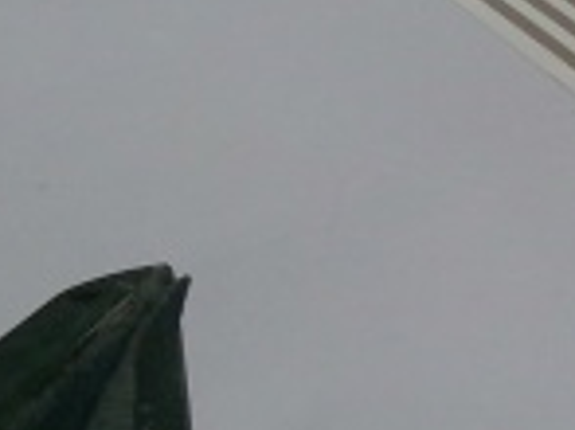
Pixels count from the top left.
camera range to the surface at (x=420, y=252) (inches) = 11.2
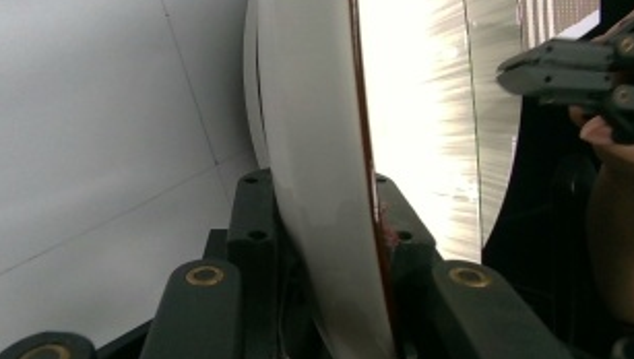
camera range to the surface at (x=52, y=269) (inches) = 4.5
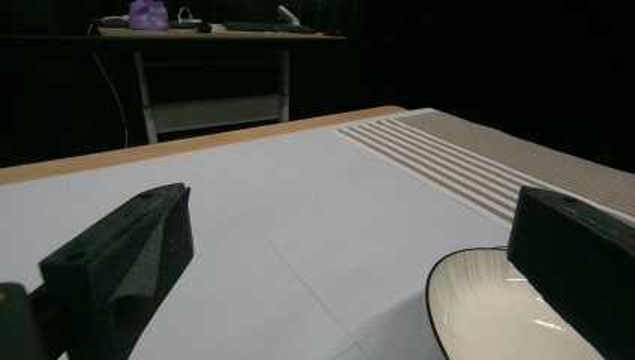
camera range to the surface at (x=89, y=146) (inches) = 59.8
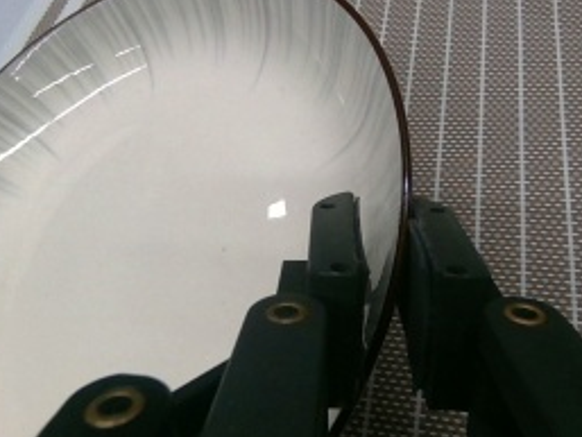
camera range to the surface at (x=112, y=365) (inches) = 6.1
